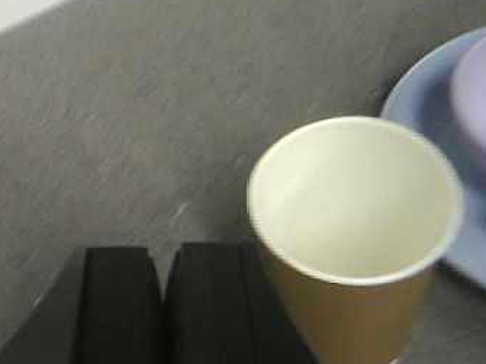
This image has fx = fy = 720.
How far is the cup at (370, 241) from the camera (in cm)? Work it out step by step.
Actual size ~ 10.5 cm
Edges: (309, 125), (414, 324)
Apparent size = sqrt((414 - 309)**2 + (324 - 125)**2) = 225 px
Depth = focal length * actual size / apparent size = 720 * 10.5 / 225 = 33.6 cm
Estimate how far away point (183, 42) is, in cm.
60.4
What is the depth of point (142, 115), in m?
0.553
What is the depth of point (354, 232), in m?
0.360
